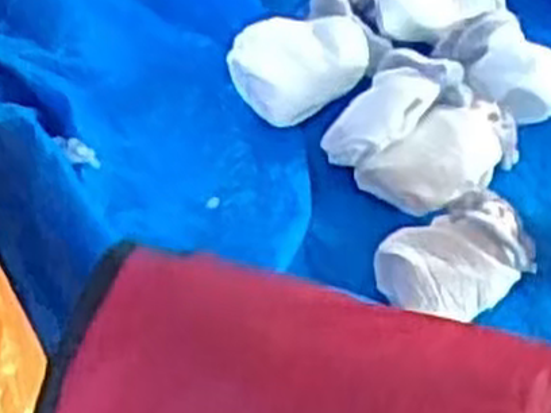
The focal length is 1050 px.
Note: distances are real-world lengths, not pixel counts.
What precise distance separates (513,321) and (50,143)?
501 mm

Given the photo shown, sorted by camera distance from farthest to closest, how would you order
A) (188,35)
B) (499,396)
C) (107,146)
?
(188,35) > (107,146) > (499,396)

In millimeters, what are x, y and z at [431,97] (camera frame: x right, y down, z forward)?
(169, -116, 1154)

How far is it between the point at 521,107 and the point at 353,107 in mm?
214

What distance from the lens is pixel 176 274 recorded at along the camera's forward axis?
47.8cm

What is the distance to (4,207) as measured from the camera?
42.44 inches

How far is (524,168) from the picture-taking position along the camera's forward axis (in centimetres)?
118.9

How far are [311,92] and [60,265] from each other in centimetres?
34.6

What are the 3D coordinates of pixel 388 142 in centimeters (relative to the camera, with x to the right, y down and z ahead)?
(11.8, -6.6, 111.0)

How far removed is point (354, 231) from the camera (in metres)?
1.12

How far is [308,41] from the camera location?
1219 mm

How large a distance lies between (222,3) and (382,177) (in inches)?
12.25

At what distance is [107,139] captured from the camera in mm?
1159

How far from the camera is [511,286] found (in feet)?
3.47

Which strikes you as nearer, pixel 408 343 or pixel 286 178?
pixel 408 343

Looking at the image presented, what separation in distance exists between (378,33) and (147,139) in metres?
0.30

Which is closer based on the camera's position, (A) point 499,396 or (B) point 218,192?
(A) point 499,396

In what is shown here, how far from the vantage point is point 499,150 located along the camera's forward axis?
1.17 m

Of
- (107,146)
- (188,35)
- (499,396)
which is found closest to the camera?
(499,396)

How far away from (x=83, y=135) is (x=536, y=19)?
1.870 feet

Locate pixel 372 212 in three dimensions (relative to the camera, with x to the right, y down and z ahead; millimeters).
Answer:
(105, 7, 1148)

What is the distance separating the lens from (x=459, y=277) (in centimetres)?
103.7
